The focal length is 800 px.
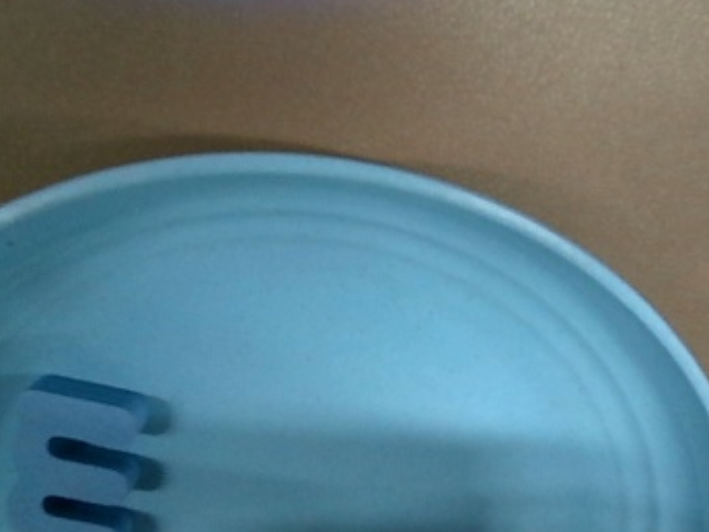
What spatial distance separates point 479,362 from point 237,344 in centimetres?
4.9

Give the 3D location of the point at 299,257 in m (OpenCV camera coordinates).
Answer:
(-0.010, -0.001, 0.153)

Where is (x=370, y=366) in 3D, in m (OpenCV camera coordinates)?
(0.004, 0.021, 0.162)

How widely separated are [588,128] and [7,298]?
0.372ft

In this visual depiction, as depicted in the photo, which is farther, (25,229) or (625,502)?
(625,502)

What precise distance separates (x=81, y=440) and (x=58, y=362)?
1.6 centimetres

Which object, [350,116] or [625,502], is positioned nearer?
[350,116]

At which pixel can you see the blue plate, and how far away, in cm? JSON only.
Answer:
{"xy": [377, 311], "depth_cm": 15.8}

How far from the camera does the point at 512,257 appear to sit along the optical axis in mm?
144

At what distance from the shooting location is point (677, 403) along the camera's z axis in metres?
0.149

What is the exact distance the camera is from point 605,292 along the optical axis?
0.440 feet

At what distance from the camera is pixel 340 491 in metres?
0.172

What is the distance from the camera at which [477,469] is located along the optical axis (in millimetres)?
170

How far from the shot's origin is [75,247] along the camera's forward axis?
14.6 centimetres

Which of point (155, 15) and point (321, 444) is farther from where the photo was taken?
point (321, 444)

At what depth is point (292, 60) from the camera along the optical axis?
5.80 inches

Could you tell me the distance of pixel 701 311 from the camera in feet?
0.535

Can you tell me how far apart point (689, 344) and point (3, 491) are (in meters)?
0.149
